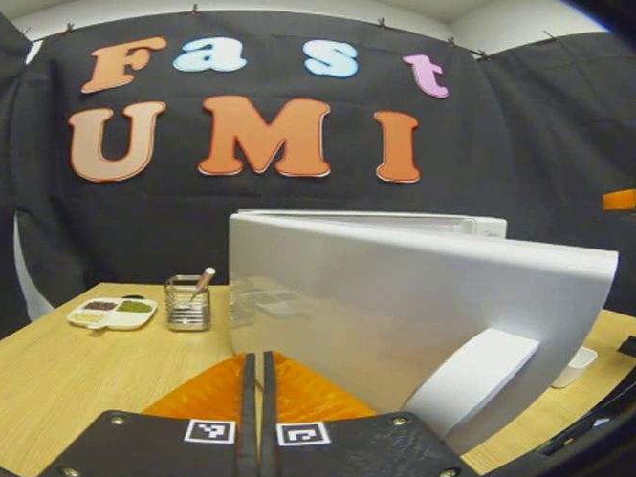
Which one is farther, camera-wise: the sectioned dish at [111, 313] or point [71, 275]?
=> The farther one is point [71, 275].
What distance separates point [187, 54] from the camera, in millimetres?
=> Close to 797 mm.
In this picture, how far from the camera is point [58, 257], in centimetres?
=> It's roughly 78.6 cm from the lens.
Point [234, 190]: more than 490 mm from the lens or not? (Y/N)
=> Y
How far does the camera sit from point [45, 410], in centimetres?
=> I'd say 17.5 cm.
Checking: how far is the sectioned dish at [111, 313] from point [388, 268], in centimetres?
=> Straight line: 55.6 cm.
